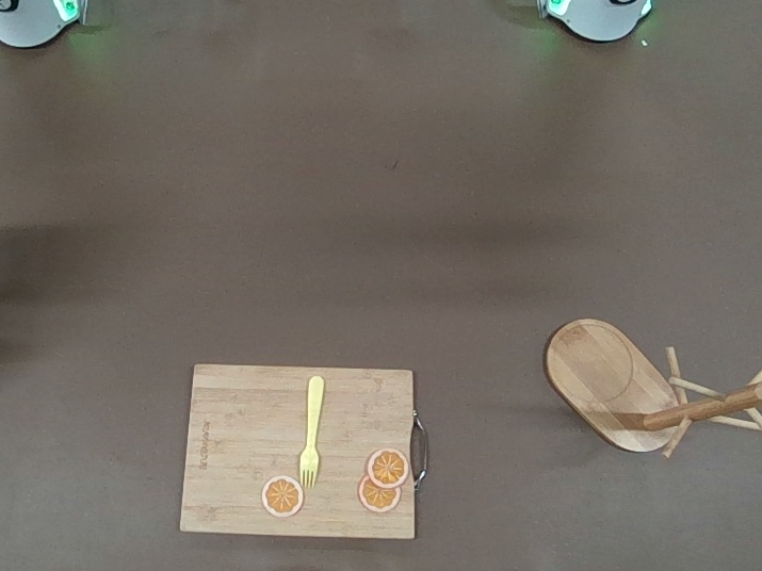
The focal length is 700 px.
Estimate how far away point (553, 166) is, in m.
1.189
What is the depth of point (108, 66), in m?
1.281
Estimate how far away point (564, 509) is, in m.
0.995
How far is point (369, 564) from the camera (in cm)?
97.0
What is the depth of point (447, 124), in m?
1.226
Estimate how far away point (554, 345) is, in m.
1.073
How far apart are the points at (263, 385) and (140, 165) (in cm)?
44.1
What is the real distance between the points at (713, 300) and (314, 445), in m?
0.665
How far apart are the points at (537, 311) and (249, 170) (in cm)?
52.4
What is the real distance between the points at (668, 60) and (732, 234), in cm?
34.2
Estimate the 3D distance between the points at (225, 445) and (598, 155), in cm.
78.0
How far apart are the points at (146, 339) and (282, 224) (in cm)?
28.6
